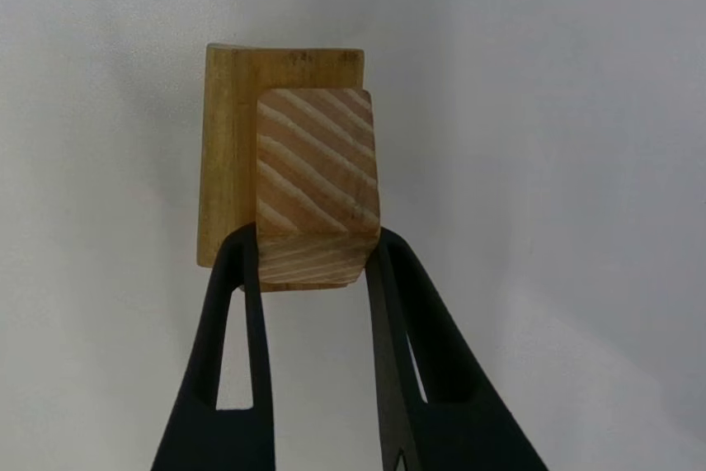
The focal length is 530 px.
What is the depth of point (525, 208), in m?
0.184
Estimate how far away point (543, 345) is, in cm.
20.7
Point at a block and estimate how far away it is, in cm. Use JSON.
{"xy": [316, 156], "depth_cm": 10.6}
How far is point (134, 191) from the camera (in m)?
0.173
